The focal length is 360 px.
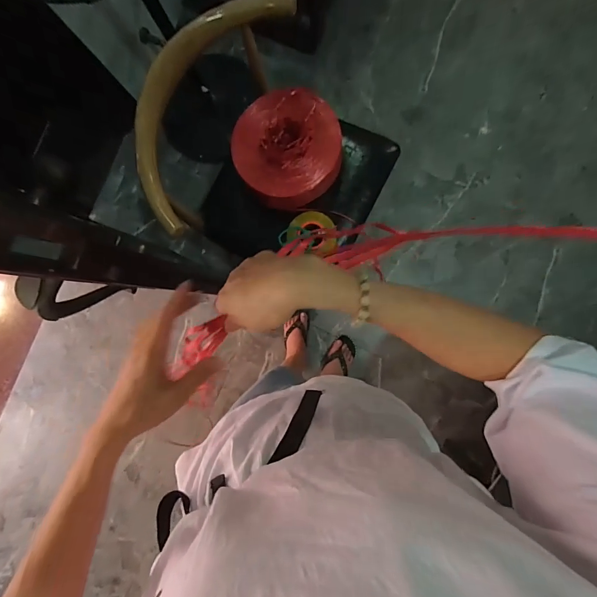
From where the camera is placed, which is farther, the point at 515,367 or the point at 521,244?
the point at 521,244

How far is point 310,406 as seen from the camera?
0.49 meters

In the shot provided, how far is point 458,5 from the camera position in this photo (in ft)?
4.33

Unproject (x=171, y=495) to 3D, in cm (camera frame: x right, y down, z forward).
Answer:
(-16.3, 25.4, 46.2)

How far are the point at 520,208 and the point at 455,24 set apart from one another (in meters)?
0.71

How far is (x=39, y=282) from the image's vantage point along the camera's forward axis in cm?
39.5

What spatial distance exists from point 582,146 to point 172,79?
1457 millimetres

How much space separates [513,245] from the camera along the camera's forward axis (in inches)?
50.12

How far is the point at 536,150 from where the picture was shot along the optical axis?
1293 mm

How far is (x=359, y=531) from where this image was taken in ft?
0.69

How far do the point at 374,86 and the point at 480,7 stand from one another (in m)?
0.44

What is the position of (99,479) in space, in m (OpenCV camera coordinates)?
(-0.176, 0.161, 0.318)

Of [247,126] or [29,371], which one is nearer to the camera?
[247,126]

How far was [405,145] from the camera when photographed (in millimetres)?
1315

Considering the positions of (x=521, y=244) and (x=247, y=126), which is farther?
(x=521, y=244)

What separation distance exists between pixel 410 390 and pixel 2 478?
1.60 metres

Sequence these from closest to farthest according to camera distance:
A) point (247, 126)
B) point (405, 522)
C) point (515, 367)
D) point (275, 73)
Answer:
point (405, 522)
point (515, 367)
point (247, 126)
point (275, 73)

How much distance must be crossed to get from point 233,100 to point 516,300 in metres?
1.27

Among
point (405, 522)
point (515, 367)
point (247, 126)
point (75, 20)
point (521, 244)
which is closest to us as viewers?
point (405, 522)

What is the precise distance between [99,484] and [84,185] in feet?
4.05

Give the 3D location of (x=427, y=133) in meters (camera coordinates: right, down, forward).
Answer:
(0.465, -0.596, 1.315)

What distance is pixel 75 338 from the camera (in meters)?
1.37

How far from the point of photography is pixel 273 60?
1433mm
